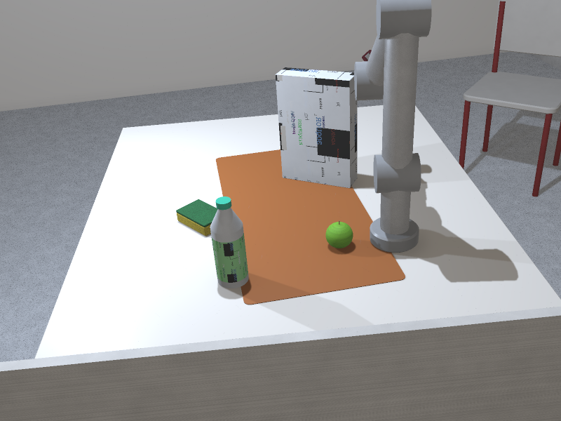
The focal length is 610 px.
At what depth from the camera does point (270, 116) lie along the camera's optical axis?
6.713ft

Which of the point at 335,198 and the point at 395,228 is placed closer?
the point at 395,228

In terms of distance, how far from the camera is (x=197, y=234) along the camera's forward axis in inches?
56.53

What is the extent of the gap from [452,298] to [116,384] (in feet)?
2.11

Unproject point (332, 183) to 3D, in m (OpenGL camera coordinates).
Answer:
(0.137, 0.071, -1.595)

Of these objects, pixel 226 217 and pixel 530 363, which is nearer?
pixel 530 363

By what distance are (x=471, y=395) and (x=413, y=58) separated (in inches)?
23.76

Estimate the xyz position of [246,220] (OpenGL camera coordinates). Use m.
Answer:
(-0.083, -0.025, -1.474)

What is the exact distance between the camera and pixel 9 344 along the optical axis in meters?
2.29

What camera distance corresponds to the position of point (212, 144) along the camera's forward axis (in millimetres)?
1882

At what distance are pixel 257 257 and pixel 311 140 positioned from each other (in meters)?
0.38

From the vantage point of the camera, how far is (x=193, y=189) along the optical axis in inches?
64.22

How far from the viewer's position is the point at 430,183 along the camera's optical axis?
1.58 meters

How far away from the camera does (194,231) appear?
4.749 feet

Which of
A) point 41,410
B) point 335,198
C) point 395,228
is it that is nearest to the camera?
point 41,410

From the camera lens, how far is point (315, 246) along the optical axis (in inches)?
53.52

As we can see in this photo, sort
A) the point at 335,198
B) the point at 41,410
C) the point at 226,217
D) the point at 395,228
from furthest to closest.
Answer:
the point at 335,198 → the point at 395,228 → the point at 226,217 → the point at 41,410

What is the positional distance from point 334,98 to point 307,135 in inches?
5.12

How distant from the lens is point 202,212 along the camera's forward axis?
146.1 cm

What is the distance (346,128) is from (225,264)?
1.644 feet

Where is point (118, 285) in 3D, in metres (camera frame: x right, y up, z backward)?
(-0.341, -0.159, -1.281)

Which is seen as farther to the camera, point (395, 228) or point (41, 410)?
point (395, 228)

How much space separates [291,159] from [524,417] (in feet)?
2.79
